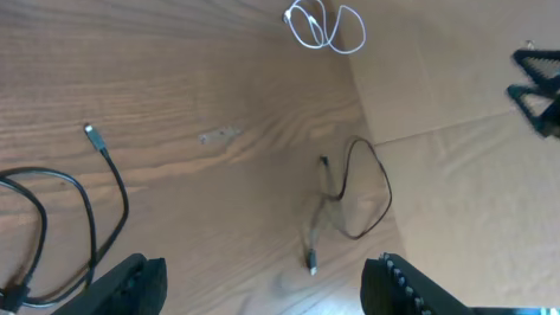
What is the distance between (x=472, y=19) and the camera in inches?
30.80

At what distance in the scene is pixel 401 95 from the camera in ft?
2.942

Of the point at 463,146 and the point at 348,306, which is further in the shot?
the point at 463,146

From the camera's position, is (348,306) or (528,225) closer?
(348,306)

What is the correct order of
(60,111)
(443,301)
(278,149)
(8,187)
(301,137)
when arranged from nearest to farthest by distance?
1. (443,301)
2. (8,187)
3. (60,111)
4. (278,149)
5. (301,137)

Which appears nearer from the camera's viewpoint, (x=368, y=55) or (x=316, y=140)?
(x=316, y=140)

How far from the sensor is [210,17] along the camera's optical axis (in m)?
0.588

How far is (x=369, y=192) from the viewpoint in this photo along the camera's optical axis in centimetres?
88.5

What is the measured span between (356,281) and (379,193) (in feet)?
0.781

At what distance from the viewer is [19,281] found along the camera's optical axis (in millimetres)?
328

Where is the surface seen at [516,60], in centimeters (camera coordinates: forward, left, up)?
(50.7, -31.0, 12.7)

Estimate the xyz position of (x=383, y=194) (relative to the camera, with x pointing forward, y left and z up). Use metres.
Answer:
(0.938, -0.246, -0.088)

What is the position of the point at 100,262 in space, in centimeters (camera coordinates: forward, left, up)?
(38.5, 18.2, -10.6)

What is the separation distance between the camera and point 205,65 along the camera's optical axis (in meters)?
0.560

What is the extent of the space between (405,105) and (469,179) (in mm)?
211

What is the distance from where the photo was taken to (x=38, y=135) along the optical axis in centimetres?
36.1

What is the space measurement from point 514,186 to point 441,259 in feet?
0.784

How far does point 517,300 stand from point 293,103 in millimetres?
634

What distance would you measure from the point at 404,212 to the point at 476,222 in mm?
158

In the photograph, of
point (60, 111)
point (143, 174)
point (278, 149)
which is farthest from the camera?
point (278, 149)

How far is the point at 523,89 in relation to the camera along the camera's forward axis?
58.7 cm

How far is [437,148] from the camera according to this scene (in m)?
0.875

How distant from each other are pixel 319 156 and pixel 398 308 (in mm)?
662
